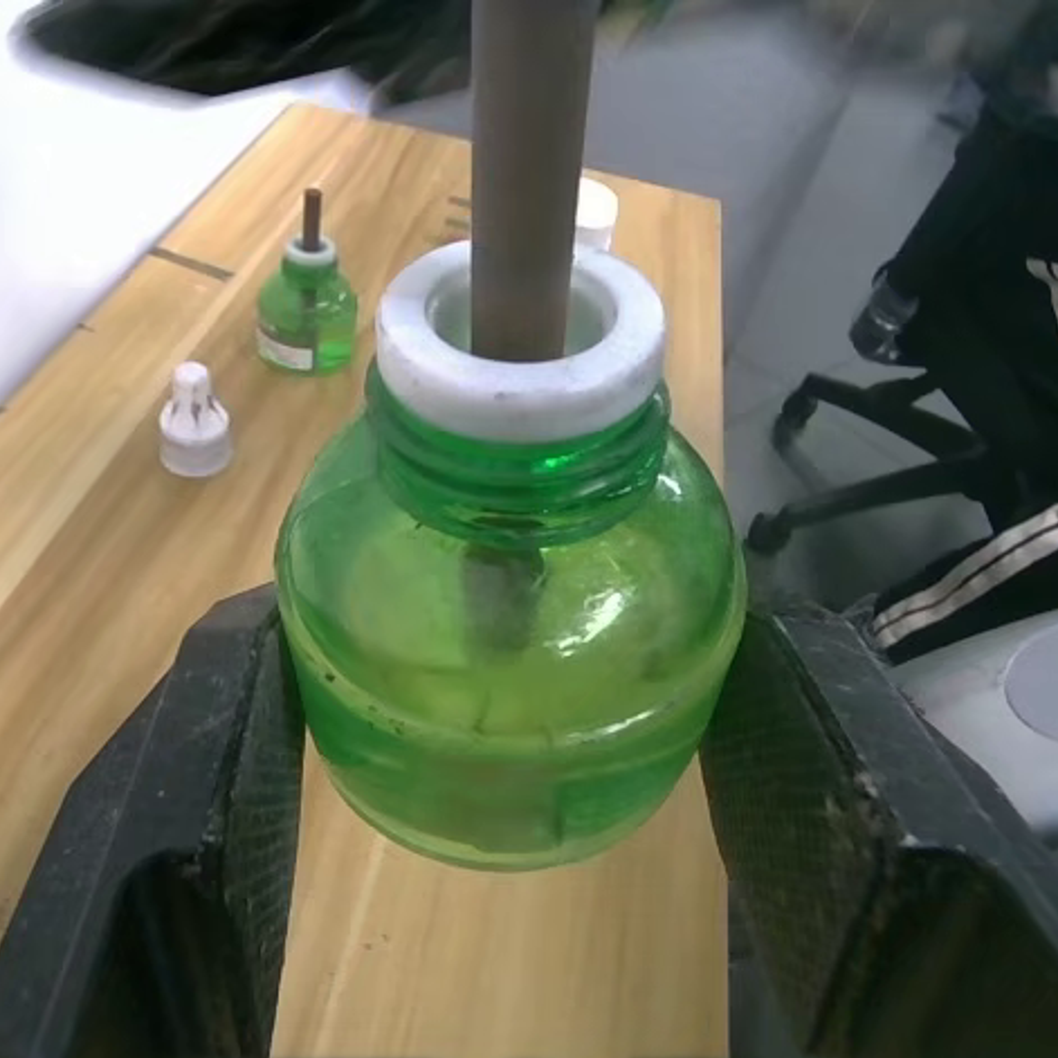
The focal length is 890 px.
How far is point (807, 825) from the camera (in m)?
0.066
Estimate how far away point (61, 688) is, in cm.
26.4
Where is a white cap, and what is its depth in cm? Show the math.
Pixel: (194, 421)
Edges: (196, 362), (196, 477)
Size in the image = 477 − 362 = 115 px
True size ≈ 4.3 cm
Depth = focal length × true size / size in the image = 890 × 4.3 / 115 = 33.3 cm
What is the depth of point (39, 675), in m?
0.266
